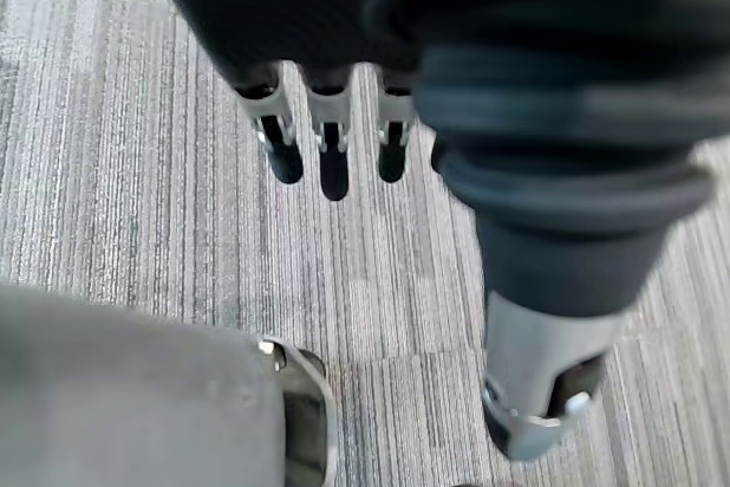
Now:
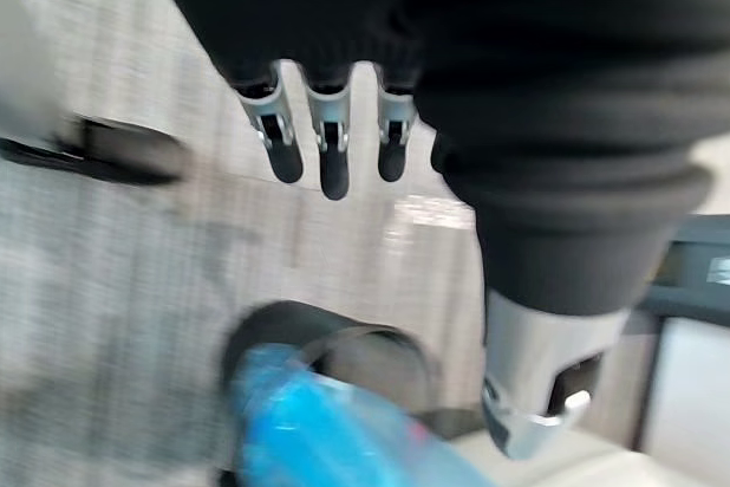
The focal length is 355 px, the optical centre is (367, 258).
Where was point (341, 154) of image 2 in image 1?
on the gripper
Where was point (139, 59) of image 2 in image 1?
[272, 280]
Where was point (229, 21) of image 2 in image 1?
on the gripper
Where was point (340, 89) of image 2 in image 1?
on the gripper
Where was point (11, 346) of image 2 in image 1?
out of view
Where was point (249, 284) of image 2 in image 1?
[402, 479]
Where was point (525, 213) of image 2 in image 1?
on the gripper
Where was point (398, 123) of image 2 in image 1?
on the gripper
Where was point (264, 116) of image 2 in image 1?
on the gripper
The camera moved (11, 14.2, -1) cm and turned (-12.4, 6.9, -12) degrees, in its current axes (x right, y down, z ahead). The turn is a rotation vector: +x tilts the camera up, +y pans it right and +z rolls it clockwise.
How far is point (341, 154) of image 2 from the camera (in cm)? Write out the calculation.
Same point in image 1: it moves with the camera, so can't triangulate
Depth ≈ 17.4 cm
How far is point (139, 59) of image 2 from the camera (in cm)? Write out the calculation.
Same point in image 1: (272, 280)
Lens distortion: small
With the camera's turn undone = (272, 280) rotated by (12.4, -6.9, 12) degrees = (228, 176)
Disparity in y = 176 − 59 = 117 px
Pixels from centre = 176 − 258 = -82 px
Depth = (focal length × move down − pixels from centre × move ahead) / disparity = (355 × 14.2 − (-82) × (-1)) / 117 = (5041 − 82) / 117 = 4959 / 117 = 42.4 cm
